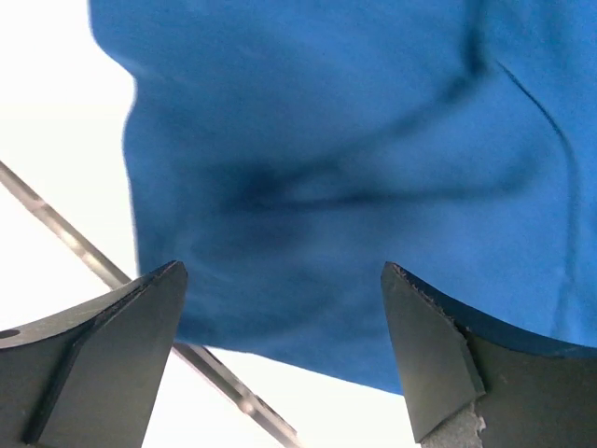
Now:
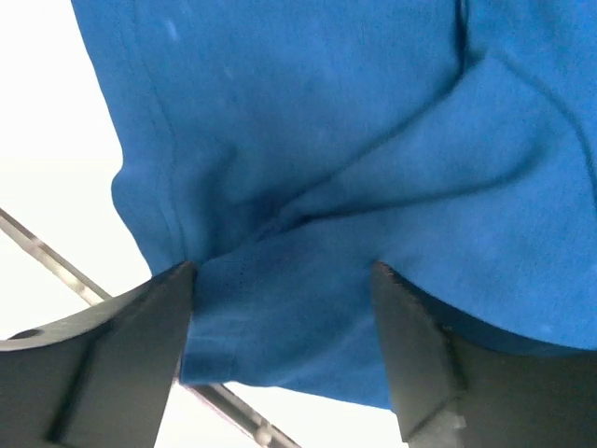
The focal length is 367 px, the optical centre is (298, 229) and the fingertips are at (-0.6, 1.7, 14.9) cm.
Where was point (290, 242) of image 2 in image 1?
[284, 220]
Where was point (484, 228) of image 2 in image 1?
[474, 230]
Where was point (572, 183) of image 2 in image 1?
[556, 198]
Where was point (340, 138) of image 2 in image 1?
[343, 128]
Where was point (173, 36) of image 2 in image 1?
[194, 10]
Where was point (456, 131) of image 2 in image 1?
[457, 136]
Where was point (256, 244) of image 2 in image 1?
[251, 217]
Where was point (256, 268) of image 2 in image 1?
[251, 242]
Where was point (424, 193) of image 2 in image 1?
[420, 191]
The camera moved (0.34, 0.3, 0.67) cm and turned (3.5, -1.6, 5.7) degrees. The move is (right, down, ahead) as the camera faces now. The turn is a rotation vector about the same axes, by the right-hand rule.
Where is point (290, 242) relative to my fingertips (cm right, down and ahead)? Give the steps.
In image 1: (284, 220)
Lens distortion: small
Without the rotation = (284, 220) rotated by (-3.5, 1.6, -5.7) degrees = (295, 243)
Parallax in x = 295 - 290 = 5 px, too small to triangulate
Estimated depth ≈ 15.2 cm
Right of the camera = (x - centre x) × depth / focal length = (290 - 298) × 15.2 / 367 = -0.3 cm
Down from the camera = (y - centre y) × depth / focal length = (242 - 229) × 15.2 / 367 = 0.5 cm
Offset = (right, down, depth) - fingertips = (-0.3, 0.5, 15.2) - (-0.6, 1.7, 14.9) = (0.3, -1.2, 0.3) cm
If I closed now, would that point be between the fingertips? maybe
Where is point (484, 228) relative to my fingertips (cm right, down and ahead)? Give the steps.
In image 1: (474, 230)
Lens distortion: small
Without the rotation = (474, 230) rotated by (-3.5, 1.6, -5.7) degrees = (487, 234)
Parallax in y = 234 - 228 = 6 px, too small to triangulate
Estimated depth ≈ 14.9 cm
Right of the camera = (x - centre x) × depth / focal length = (484 - 298) × 14.9 / 367 = 7.6 cm
Down from the camera = (y - centre y) × depth / focal length = (228 - 229) × 14.9 / 367 = 0.0 cm
Offset = (right, down, depth) - fingertips = (7.6, 0.0, 14.9) - (-0.6, 1.7, 14.9) = (8.2, -1.7, 0.0) cm
If I closed now, would that point be between the fingertips? no
